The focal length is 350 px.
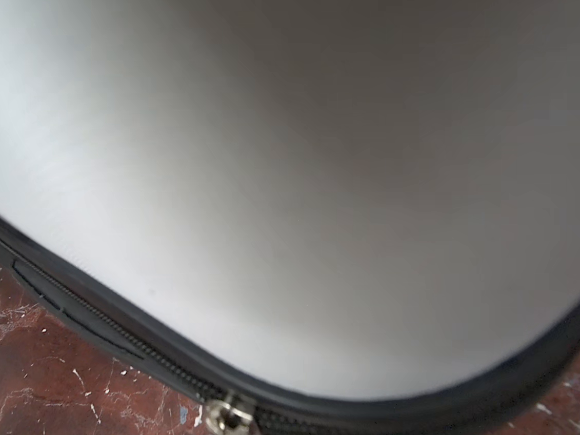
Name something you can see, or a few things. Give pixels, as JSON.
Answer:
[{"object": "white shell", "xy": [262, 159]}]

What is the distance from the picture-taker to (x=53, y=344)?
0.21 meters

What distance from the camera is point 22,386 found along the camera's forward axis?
20.0 centimetres

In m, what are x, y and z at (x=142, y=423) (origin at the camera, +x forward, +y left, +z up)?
(0.177, 0.084, -0.112)

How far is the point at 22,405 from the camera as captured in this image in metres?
0.19

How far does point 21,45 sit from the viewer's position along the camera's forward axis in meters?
0.04

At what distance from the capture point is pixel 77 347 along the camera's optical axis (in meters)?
0.21

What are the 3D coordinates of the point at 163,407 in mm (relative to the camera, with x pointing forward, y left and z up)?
(180, 72, -102)

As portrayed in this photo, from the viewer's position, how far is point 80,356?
0.21 metres

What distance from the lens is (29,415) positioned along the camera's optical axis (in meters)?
0.19

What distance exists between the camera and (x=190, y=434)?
6.73 inches
